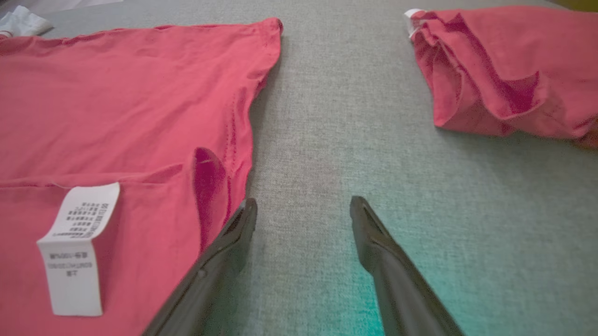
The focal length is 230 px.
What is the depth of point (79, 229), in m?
0.098
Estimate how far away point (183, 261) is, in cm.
9.9
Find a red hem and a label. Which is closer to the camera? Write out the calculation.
Red hem: at (140, 178), depth ≈ 11.7 cm
Label: at (74, 247), depth ≈ 9.5 cm
Depths: 9.5 < 11.7
Answer: label
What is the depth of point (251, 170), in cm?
12.5
